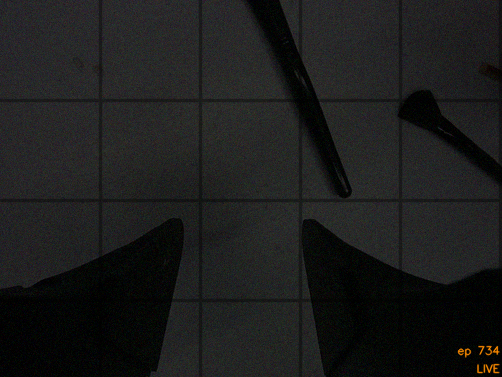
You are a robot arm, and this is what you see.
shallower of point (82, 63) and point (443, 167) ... Point (82, 63)
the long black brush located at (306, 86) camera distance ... 20.3 cm
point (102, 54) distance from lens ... 18.0 cm
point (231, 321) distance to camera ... 21.9 cm
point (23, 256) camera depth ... 18.2 cm
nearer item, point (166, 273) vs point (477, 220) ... Point (166, 273)
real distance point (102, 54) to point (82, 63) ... 1.2 cm
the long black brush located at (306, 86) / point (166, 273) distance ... 14.7 cm
